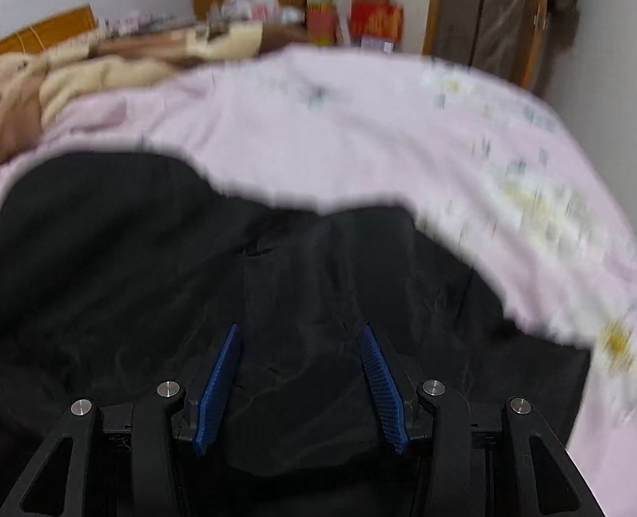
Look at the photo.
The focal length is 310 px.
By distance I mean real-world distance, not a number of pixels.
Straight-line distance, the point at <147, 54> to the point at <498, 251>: 915 mm.
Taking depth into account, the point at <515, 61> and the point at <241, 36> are 2282 mm apart.
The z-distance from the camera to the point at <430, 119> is 474 mm.
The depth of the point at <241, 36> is 693 mm.
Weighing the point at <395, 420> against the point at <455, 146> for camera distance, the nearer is the point at <395, 420>.
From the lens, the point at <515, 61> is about 1685 mm away.
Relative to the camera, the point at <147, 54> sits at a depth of 602 mm.
